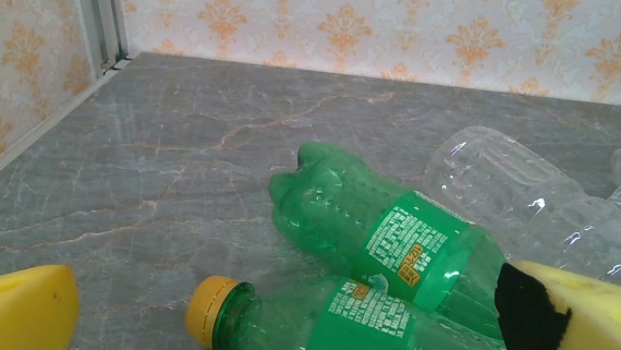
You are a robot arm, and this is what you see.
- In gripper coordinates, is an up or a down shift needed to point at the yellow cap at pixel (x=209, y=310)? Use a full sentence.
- To aim directly at the yellow cap at pixel (x=209, y=310), the end effector must shift, in its own frame, down.
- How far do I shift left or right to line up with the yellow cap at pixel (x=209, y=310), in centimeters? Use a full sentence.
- Centering the tool tip on the yellow cap at pixel (x=209, y=310) calls for a sideways translation of 3 cm to the left.
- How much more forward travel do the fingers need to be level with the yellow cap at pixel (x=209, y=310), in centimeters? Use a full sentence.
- Depth-wise, along the approach, the yellow cap at pixel (x=209, y=310) lies in front of the fingers by 6 cm.
